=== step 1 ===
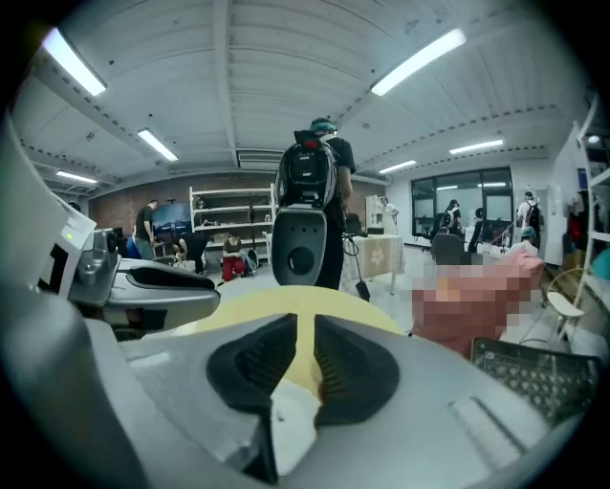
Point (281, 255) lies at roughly 82.2 centimetres from the camera.
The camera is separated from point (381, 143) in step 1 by 282.8 centimetres.
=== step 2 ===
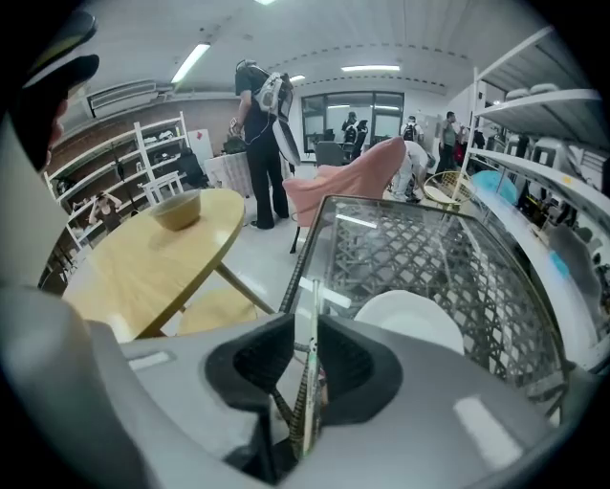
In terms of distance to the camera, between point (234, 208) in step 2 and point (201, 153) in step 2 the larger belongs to point (201, 153) in step 2.
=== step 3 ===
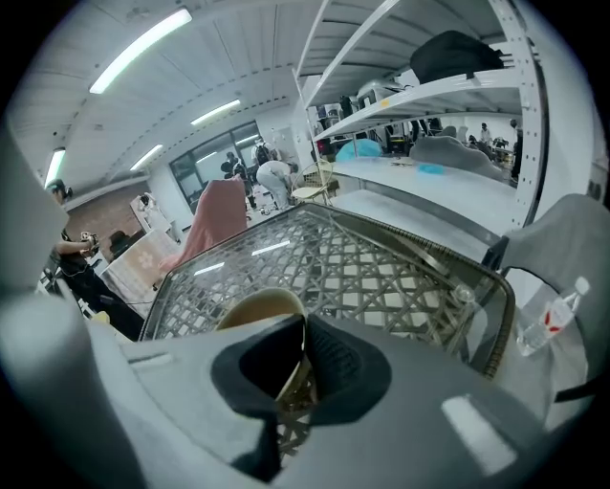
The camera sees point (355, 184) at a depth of 224.5 centimetres.
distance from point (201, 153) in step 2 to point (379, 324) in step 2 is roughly 427.0 centimetres
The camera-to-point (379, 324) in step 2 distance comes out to 15.3 centimetres.
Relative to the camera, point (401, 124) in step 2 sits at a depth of 313.5 centimetres.
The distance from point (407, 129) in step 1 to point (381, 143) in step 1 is 77.5 centimetres.
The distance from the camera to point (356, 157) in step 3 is 179.4 centimetres.
